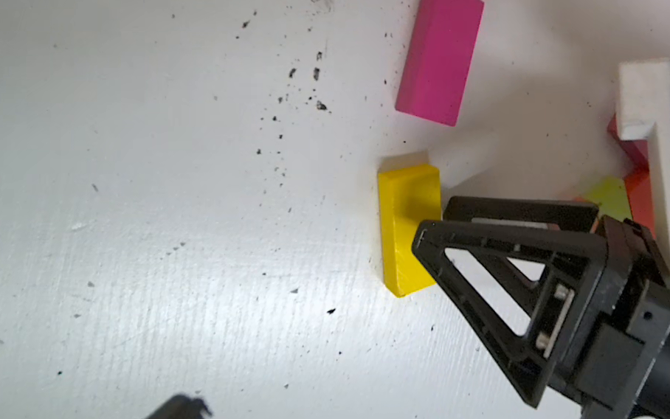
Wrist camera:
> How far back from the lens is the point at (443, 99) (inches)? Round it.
9in from the camera.
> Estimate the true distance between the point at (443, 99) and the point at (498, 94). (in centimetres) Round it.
5cm or so.
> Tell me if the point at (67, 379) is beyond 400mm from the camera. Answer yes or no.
no
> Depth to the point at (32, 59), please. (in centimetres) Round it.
That's 19cm.
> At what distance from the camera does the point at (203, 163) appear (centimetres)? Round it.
Looks like 21cm.
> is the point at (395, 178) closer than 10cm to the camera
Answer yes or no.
no
